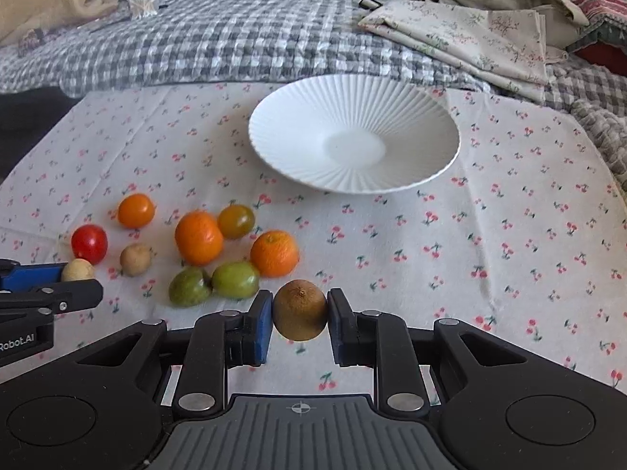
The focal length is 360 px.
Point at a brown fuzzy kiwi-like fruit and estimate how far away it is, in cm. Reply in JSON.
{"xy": [300, 310], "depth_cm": 12.6}
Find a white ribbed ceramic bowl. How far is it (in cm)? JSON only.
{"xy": [302, 116], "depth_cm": 39.4}
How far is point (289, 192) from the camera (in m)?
0.341
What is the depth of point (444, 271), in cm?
27.0
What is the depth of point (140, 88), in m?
0.520
